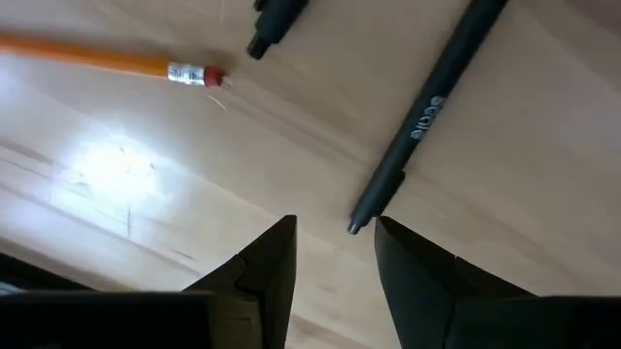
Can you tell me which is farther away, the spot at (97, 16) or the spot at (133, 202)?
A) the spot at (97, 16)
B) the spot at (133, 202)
B)

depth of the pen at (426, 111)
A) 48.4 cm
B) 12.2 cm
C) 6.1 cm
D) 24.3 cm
B)

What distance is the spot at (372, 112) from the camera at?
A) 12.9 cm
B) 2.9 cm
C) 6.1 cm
A)

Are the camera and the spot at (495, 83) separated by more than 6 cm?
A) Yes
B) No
A)

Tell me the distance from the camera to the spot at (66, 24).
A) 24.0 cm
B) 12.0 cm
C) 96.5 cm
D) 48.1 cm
B)

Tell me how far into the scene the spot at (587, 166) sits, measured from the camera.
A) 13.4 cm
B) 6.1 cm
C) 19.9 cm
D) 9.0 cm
A)

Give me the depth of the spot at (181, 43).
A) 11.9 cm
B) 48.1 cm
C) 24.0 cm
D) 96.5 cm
A)

